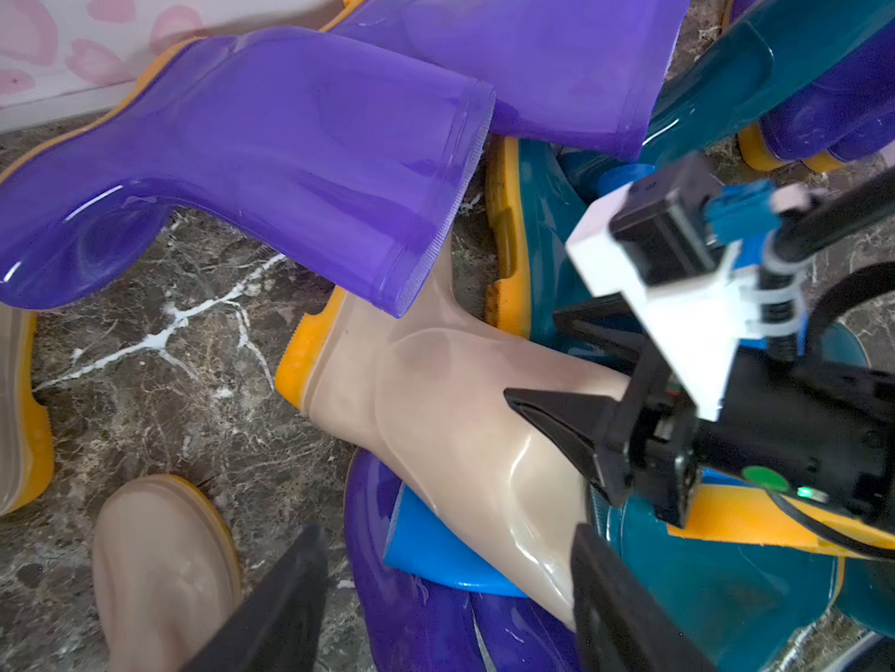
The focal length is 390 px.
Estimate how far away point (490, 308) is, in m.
0.350
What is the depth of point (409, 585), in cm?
26.8
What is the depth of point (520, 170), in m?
0.317
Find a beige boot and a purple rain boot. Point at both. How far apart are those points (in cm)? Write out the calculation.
Beige boot: pixel (165, 562), depth ~ 26.3 cm
Purple rain boot: pixel (294, 130), depth ~ 27.9 cm
Difference across the image ~ 29.0 cm
Depth difference = 27.9 - 26.3 = 1.6 cm
Distance = sqrt(difference across the image**2 + depth difference**2) = sqrt(29.0**2 + 1.6**2) = 29.0 cm
